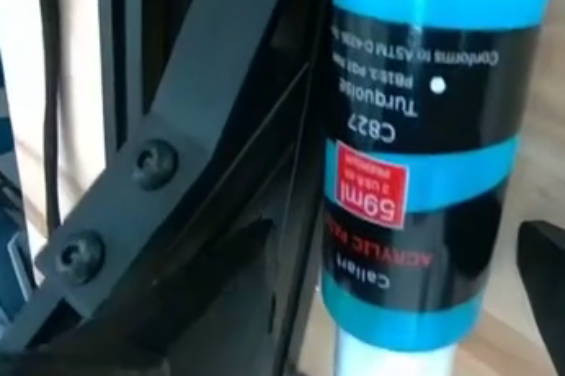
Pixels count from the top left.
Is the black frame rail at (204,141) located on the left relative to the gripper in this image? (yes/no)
Yes
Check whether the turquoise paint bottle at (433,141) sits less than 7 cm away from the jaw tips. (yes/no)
Yes
